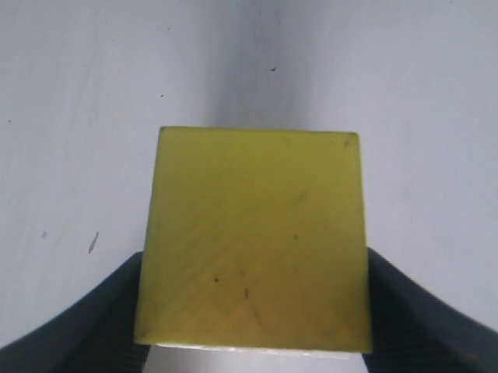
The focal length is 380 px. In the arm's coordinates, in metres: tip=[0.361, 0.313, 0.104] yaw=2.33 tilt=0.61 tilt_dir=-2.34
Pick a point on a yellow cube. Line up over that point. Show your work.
Yellow cube: pixel (254, 256)
Going straight down, the gripper lands at: (252, 278)
Gap right in the picture ≈ 0.001 m
Gap up in the picture ≈ 0.006 m
Picture right, in the arm's axes = (cos(yaw), sin(yaw)) = (cos(2.33), sin(2.33)) = (-0.688, 0.725)
Picture up, in the arm's axes = (-sin(yaw), cos(yaw)) = (-0.725, -0.688)
Move = gap right * picture right + gap up * picture up = 0.001 * (-0.688, 0.725) + 0.006 * (-0.725, -0.688) = (-0.005, -0.003) m
Goal = tip + move = (0.361, 0.313) + (-0.005, -0.003) = (0.356, 0.310) m
Distance to move = sqrt((-0.005)^2 + (-0.003)^2) = 0.006 m
Already lined up (within 0.02 m)? 0.006 < 0.02, so yes
